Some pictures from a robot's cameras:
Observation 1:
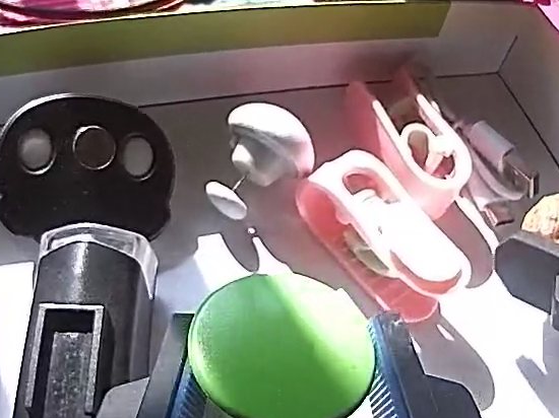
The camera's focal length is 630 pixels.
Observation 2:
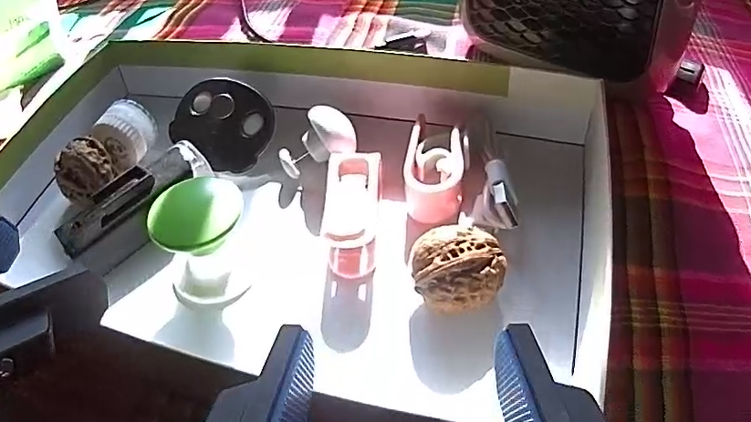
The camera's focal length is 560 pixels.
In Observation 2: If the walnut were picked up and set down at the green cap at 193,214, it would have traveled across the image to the left.
